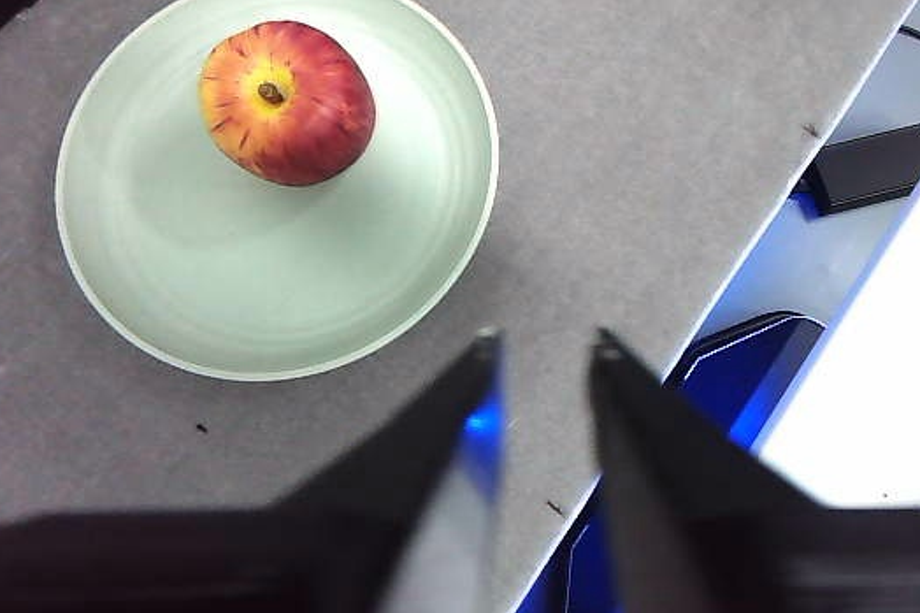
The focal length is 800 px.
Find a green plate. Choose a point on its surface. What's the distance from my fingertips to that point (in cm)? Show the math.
Where the fingertips would meet: at (546, 355), depth ≈ 13.3 cm
Green plate: at (239, 276), depth ≈ 37.7 cm
Ahead = object depth - fingertip depth = 37.7 - 13.3 = 24.4 cm
Right of the fingertips ≈ -14.5 cm
Down from the fingertips ≈ 1.2 cm
Straight-line distance = √(ahead² + right² + down²) = √(24.4² + (-14.5)² + 1.2²) = 28.4 cm
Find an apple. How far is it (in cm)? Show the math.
Position in the image: (285, 100)
Edge pixels: (253, 26), (319, 181)
Size in the image = √((319 - 253)² + (181 - 26)²) = 168 px
Physical size ≈ 7.0 cm
Distance from the camera = focal length · physical size / size in the image = 800 · 7.0 / 168 = 33.3 cm
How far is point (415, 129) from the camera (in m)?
0.40
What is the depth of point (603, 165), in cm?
40.1
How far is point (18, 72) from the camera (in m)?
0.41
